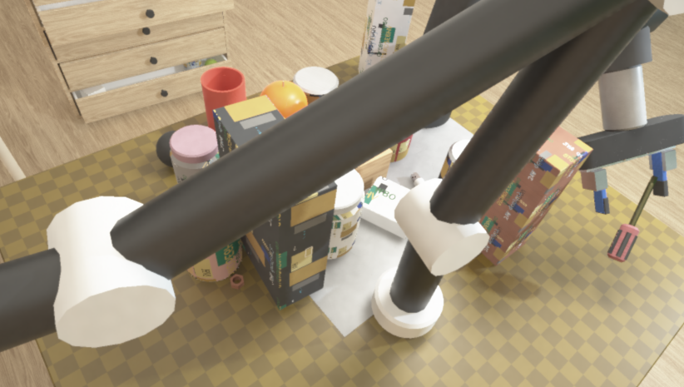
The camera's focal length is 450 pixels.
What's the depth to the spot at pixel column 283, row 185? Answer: 26.9 centimeters
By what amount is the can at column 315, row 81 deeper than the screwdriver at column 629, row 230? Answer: 24.2 centimeters
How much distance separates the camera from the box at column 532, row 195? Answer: 53.6 centimeters
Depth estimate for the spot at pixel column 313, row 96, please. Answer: 81.3 centimeters
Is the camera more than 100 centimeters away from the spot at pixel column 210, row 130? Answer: no
